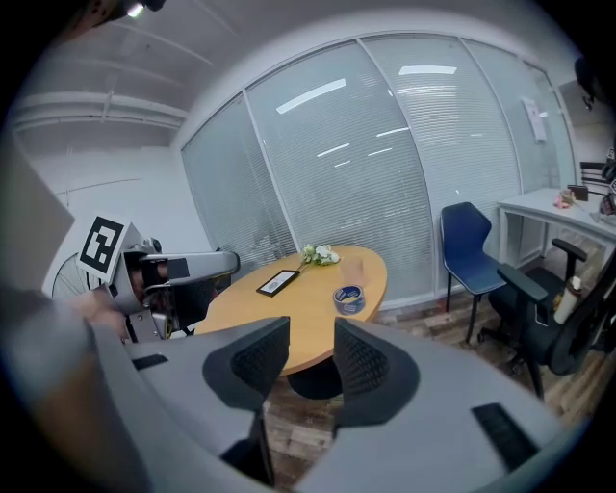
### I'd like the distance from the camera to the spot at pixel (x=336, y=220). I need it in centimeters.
109.0 centimeters

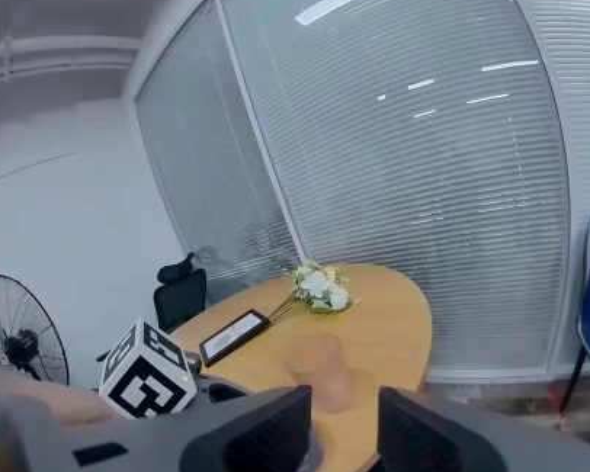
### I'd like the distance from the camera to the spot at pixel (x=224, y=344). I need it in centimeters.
54.4 centimeters

